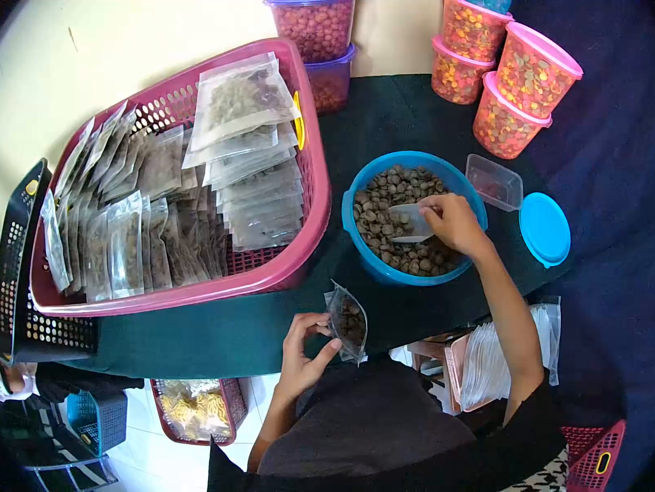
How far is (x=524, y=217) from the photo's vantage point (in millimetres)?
475

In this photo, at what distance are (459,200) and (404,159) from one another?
5.02 inches

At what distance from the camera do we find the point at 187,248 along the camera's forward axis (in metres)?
0.40

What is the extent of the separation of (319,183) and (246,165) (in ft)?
0.49

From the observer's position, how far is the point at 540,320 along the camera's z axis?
479 mm

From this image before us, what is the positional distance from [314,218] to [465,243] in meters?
0.19

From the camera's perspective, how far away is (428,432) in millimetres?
249

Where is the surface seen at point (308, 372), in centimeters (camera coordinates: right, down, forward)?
(-2.4, 15.8, 28.4)

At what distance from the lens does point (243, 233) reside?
447 mm

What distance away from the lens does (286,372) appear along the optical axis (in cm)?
29.3

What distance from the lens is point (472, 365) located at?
512 millimetres

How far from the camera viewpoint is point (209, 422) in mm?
794

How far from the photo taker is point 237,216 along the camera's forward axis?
1.299ft

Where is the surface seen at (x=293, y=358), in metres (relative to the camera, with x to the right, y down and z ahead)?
(-0.043, 0.141, 0.291)

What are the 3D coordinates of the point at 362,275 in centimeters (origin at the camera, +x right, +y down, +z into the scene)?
(8.0, 6.7, 56.7)
